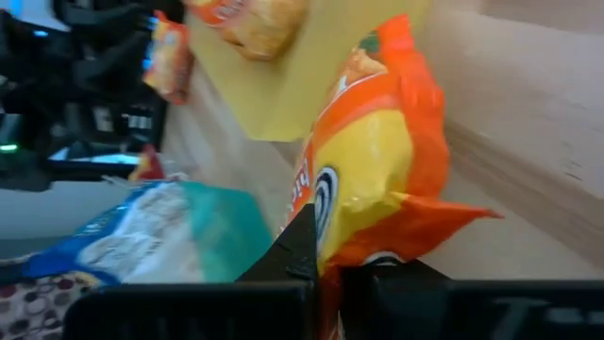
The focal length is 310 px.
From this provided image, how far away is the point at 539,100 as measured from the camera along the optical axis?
111 millimetres

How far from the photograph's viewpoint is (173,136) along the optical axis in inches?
23.96

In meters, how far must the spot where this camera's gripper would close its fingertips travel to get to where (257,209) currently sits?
0.18

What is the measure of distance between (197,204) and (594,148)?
236 millimetres

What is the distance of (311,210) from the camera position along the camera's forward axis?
0.10 m

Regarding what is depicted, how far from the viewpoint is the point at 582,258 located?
99mm

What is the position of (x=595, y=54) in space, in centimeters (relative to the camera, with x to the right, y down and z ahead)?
(9.7, -3.7, 9.9)

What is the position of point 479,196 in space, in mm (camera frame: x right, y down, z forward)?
(75, 12, 126)

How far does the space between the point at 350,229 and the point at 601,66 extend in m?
0.10

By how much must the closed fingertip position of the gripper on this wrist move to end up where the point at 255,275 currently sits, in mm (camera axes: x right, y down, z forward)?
(-19, 3, -48)

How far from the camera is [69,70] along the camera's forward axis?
0.31 m

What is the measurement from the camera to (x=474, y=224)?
0.13m

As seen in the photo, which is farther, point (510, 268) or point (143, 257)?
point (143, 257)

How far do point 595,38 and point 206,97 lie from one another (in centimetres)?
41.4

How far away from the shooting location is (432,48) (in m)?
0.15

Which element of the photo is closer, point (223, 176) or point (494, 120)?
point (494, 120)

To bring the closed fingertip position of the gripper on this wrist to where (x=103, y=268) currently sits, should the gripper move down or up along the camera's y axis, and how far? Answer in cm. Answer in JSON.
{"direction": "down", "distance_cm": 3.9}

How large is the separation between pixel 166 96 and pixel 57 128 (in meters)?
0.21

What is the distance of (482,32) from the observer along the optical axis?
12.9 centimetres

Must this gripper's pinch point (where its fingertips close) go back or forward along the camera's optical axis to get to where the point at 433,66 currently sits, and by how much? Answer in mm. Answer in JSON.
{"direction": "forward", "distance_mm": 38}

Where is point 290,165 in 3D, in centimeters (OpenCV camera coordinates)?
(-0.7, -0.3, 24.8)

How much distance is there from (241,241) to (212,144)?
7.77 inches

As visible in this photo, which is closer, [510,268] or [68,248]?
[510,268]

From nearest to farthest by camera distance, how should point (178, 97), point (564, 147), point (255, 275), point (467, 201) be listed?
point (255, 275), point (564, 147), point (467, 201), point (178, 97)

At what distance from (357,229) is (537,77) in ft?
0.33

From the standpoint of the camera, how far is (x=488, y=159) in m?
0.12

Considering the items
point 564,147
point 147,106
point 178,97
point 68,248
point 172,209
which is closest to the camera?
point 564,147
